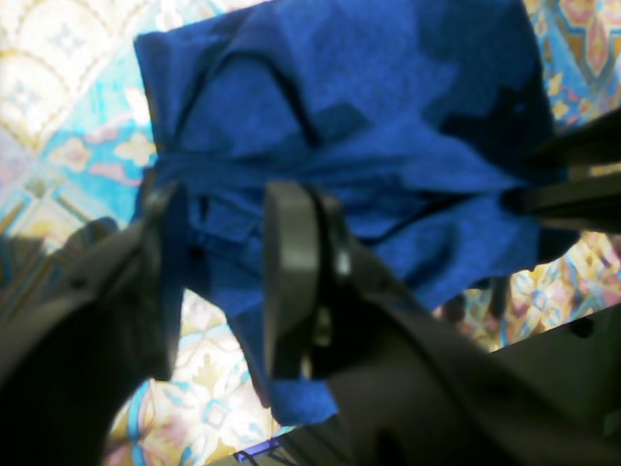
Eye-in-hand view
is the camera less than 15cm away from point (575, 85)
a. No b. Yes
a
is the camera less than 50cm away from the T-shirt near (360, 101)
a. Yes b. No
a
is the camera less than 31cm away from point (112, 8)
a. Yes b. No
a
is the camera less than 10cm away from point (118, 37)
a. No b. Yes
a
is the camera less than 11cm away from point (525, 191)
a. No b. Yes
a
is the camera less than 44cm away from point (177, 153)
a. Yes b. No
a
